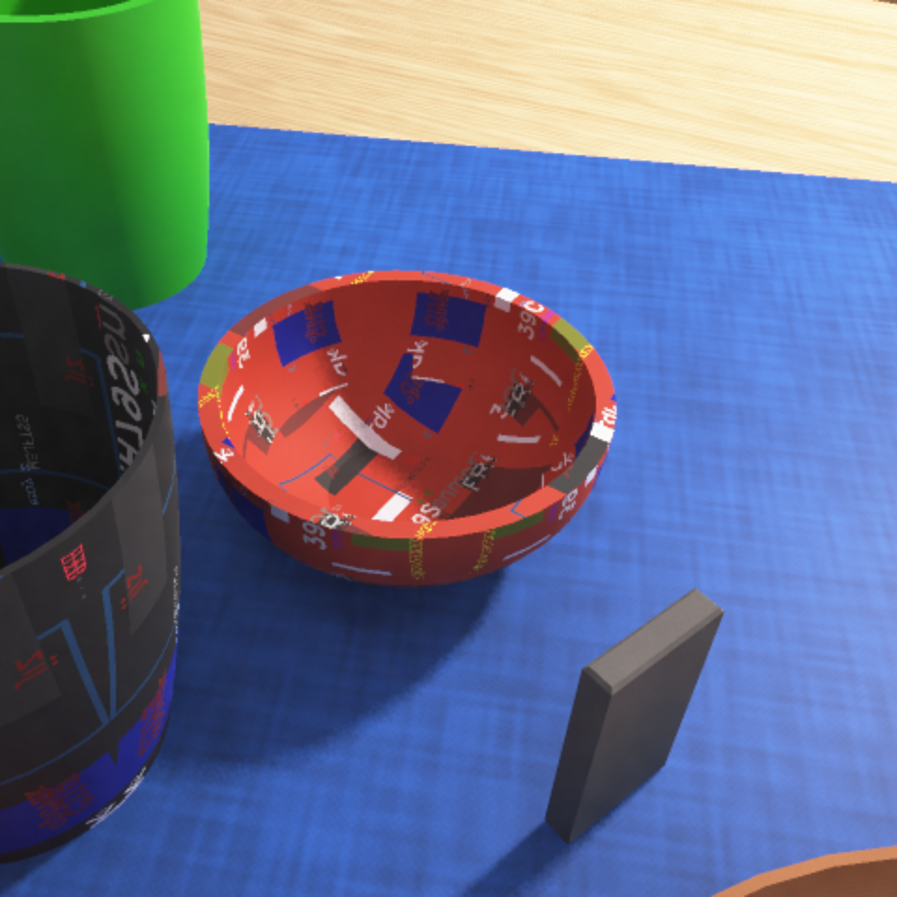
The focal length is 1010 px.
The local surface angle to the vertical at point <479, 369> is 35°.
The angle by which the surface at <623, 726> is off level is 90°.
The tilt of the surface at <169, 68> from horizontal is 89°.
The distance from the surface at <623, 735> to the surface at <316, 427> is 12.8 centimeters.
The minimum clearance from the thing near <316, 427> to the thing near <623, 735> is 3.8 centimeters.
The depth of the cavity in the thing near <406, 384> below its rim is 3.7 centimeters.
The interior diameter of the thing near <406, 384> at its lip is 9.0 centimeters.
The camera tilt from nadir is 47°.
